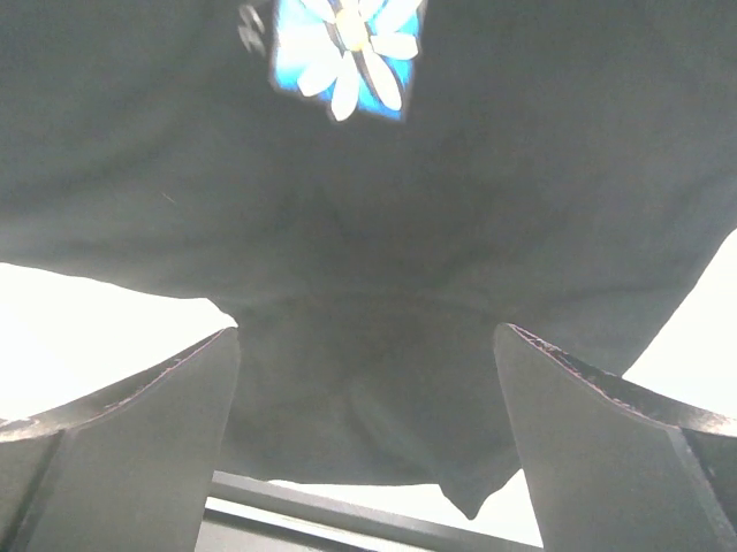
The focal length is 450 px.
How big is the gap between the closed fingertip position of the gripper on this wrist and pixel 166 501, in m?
0.075

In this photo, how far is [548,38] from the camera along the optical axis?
0.211 m

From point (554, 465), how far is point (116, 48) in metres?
0.261

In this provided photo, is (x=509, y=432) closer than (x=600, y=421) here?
No

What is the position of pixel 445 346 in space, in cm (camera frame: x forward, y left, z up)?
(24.9, -4.2, -3.6)

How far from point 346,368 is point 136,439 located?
0.175 meters

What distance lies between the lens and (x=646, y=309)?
0.240m

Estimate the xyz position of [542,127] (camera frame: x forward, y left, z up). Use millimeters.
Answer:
(220, -85, 77)

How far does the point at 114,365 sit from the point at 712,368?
34.2 centimetres

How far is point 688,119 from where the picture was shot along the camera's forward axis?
21.5 cm

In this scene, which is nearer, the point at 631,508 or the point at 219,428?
the point at 631,508

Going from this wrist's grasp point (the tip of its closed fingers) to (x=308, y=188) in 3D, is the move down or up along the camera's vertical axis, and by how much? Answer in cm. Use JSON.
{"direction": "up", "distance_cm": 6.6}

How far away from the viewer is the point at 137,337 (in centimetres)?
26.0

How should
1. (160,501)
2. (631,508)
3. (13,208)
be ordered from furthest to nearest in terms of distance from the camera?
(13,208) > (160,501) > (631,508)

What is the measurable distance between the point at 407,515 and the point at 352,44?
0.272 meters

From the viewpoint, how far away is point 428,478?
27.3 centimetres

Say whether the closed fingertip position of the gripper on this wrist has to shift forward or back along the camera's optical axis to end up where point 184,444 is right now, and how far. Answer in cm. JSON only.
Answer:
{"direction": "back", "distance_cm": 4.4}

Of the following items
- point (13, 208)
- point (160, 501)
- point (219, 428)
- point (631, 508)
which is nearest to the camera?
point (631, 508)

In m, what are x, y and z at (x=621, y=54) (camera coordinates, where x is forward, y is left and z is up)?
(0.210, -0.119, 0.108)

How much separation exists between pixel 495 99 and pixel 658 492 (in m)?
0.196

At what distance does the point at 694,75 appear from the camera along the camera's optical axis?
0.689 ft

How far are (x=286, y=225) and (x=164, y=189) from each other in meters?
0.068

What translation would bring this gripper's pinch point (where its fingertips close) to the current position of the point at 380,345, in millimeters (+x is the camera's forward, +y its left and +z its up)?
(101, -7, -18)

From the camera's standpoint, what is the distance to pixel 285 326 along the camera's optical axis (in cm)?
25.0

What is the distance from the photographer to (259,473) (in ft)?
0.914

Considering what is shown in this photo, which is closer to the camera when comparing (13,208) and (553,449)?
(553,449)

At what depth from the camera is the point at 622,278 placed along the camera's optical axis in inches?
9.32
